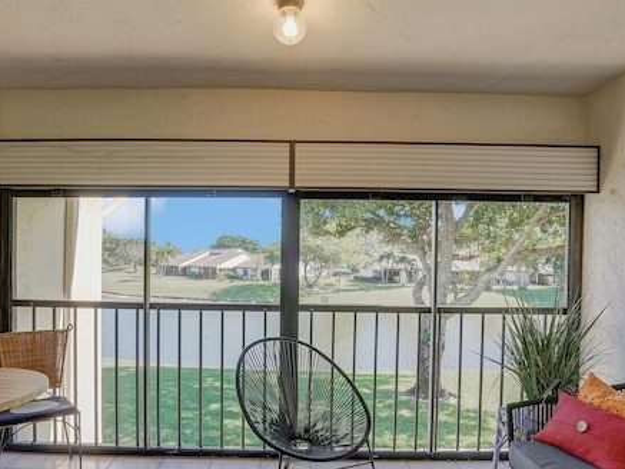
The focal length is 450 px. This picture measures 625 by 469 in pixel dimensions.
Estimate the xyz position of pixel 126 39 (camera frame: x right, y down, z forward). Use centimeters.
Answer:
(-93, -98, 218)

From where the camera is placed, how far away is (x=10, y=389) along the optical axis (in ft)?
6.52

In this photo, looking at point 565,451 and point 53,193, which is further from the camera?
point 53,193

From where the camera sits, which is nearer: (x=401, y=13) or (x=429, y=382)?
(x=401, y=13)

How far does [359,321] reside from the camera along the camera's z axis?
9.97 ft

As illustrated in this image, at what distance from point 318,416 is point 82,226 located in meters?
1.95

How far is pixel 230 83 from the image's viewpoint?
9.02ft

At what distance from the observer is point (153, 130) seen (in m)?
2.81

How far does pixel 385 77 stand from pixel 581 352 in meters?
2.02

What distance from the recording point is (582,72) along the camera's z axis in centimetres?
260

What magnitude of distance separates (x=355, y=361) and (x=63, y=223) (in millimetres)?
2177

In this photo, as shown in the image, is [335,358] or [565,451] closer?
[565,451]

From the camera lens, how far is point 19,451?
2886 mm

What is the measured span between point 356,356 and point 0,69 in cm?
284

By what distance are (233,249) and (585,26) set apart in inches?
88.0

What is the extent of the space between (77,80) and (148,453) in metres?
2.43

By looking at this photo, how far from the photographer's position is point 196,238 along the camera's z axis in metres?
2.92

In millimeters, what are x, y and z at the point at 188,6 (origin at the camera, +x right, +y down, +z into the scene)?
(-540, -988, 1893)

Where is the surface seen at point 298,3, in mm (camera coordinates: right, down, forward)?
(-61, -964, 1840)

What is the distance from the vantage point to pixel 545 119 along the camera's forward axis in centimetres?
294

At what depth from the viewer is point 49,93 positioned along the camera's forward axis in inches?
111
